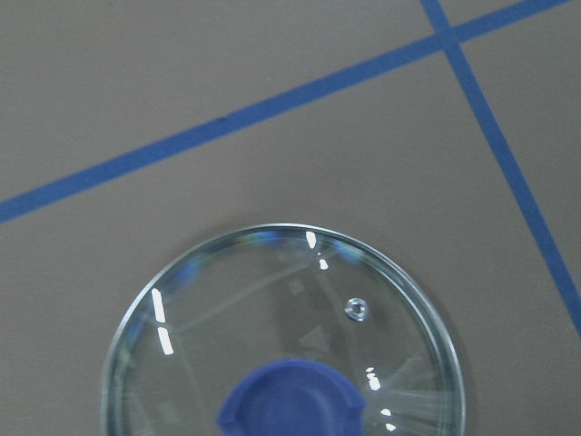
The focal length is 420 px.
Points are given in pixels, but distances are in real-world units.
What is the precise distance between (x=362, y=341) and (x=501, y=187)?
0.374 ft

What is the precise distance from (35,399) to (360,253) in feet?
0.58

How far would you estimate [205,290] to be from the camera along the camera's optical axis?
213mm

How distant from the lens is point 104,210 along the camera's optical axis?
0.21 metres

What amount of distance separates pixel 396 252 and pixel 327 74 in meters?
0.10

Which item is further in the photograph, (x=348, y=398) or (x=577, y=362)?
(x=577, y=362)

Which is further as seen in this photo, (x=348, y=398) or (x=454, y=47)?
(x=454, y=47)

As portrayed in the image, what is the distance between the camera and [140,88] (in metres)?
0.22

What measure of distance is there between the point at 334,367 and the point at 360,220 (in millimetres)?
77

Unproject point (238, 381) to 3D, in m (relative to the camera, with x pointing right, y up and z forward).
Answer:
(-0.026, -0.080, 0.210)

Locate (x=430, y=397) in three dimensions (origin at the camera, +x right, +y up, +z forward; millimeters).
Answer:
(72, -91, 216)

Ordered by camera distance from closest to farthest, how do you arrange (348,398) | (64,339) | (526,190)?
(348,398) < (64,339) < (526,190)

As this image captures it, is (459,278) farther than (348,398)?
Yes

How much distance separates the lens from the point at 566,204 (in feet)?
0.77

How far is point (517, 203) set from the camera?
232 mm

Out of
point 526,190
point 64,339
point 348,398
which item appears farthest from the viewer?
point 526,190

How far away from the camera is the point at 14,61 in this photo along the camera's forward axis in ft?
0.72

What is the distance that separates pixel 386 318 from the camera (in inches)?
8.60

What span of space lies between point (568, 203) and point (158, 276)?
8.90 inches

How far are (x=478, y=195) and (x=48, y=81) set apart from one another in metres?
0.24

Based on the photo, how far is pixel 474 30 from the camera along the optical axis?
24.0 cm

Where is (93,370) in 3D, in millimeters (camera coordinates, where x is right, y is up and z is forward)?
(-97, -74, 207)

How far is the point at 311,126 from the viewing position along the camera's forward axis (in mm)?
227
